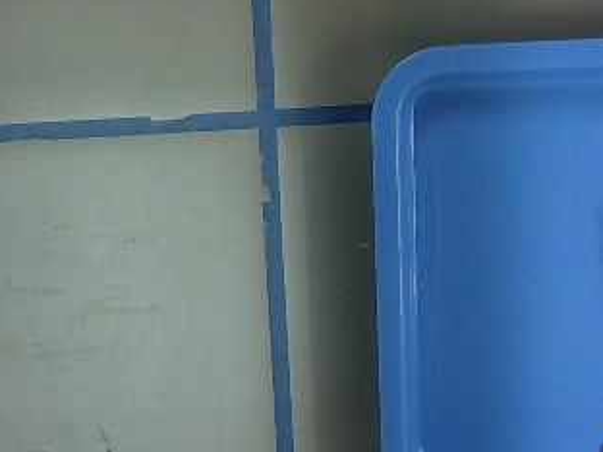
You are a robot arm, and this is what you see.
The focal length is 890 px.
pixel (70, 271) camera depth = 504 mm
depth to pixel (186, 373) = 520 mm
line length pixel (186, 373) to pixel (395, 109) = 195 mm
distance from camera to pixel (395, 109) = 454 mm
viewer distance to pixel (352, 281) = 509 mm
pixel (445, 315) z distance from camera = 513 mm
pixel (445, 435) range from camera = 530 mm
